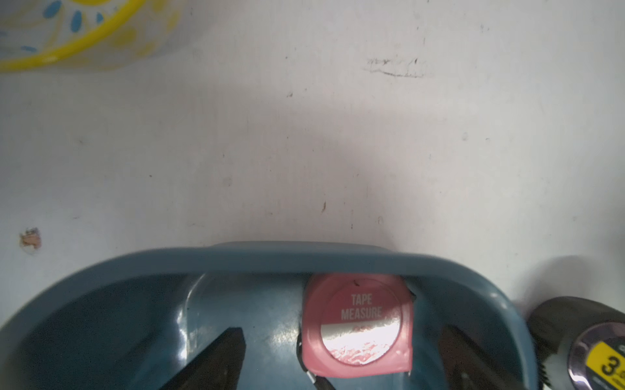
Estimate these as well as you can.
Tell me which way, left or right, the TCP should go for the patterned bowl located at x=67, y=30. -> In this image, the patterned bowl located at x=67, y=30 sits on the gripper's left.
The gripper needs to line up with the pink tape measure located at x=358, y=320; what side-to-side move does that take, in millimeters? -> I need to move sideways to line up with the pink tape measure located at x=358, y=320, and the move is 14 mm to the right.
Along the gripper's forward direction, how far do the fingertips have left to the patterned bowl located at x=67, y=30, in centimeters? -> The approach-axis offset between the TCP and the patterned bowl located at x=67, y=30 is 4.8 cm.
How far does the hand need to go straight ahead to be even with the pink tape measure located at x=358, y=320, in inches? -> Along the tool axis, the pink tape measure located at x=358, y=320 sits beyond the tool tip by 0.2 in.
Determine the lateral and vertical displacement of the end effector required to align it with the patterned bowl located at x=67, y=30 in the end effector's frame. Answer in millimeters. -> To center the patterned bowl located at x=67, y=30 on the tool axis, the gripper moves 106 mm to the left and 108 mm up.
